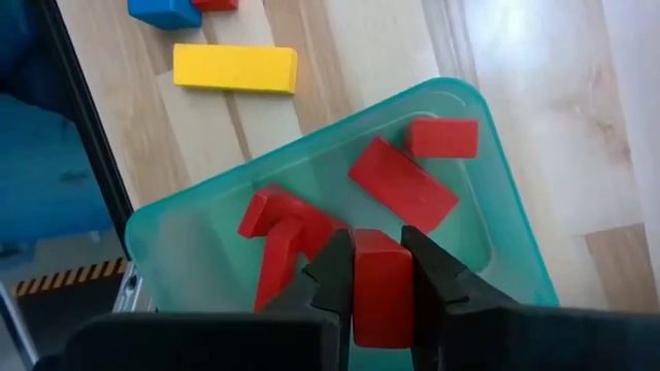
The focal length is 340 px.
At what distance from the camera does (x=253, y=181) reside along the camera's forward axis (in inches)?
8.69

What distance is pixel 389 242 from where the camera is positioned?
0.10 m

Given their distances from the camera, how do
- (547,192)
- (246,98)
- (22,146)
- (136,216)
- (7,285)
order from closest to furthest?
(136,216) → (547,192) → (246,98) → (22,146) → (7,285)

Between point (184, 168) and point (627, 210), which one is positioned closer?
point (627, 210)

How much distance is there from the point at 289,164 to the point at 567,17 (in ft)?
0.57

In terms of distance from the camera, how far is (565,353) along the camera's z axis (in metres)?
0.04

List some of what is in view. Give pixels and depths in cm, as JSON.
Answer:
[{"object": "green tray", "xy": [495, 237], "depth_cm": 19.9}, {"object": "red block", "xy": [382, 289], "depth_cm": 7.7}]

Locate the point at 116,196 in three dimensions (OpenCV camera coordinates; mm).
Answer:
(-161, 7, 245)

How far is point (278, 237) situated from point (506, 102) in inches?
5.82

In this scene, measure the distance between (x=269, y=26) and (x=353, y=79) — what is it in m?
0.06

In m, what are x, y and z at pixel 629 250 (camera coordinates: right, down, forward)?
(0.168, 0.037, 0.190)

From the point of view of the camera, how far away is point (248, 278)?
0.23 metres

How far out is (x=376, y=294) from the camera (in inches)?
3.02

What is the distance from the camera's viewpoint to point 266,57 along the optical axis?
0.638 feet

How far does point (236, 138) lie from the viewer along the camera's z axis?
22.1cm

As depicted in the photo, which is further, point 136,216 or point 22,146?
point 22,146

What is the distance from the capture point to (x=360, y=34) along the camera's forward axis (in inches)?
7.73

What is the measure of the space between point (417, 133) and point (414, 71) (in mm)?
85
